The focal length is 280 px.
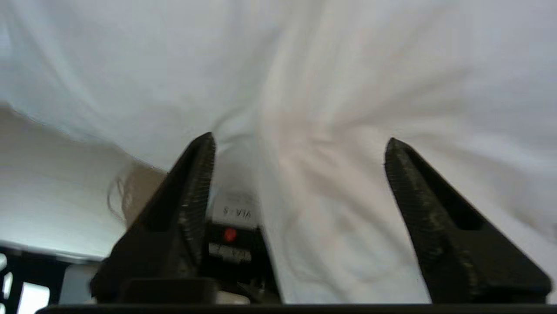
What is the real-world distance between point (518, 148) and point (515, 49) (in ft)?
0.230

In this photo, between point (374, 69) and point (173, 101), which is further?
point (173, 101)

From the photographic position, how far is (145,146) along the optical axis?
0.322 m

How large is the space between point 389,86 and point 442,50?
0.136ft

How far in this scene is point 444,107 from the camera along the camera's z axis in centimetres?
20.2

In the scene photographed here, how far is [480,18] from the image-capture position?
18.8 centimetres

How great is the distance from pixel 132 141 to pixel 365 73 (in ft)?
0.855

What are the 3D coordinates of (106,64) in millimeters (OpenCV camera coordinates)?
(-180, -97, 292)

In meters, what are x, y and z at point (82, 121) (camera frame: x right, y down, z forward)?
(-0.233, -0.044, 0.331)

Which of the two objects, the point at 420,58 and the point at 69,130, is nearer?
the point at 420,58

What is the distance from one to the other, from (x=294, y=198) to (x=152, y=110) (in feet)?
0.565

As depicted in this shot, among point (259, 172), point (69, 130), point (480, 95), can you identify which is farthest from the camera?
point (69, 130)

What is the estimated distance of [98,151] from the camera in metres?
0.363

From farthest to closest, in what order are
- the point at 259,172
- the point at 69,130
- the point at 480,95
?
1. the point at 69,130
2. the point at 259,172
3. the point at 480,95

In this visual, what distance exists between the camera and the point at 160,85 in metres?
0.278

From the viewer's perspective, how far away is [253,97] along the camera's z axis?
0.256m

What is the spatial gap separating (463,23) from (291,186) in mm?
173

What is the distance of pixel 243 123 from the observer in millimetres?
271

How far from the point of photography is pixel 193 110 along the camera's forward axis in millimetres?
277

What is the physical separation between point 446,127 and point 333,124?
0.267 feet

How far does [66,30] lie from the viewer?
299 mm

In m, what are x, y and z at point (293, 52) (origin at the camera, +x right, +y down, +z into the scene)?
(0.011, -0.083, 0.223)

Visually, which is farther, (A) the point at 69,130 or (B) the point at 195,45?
(A) the point at 69,130
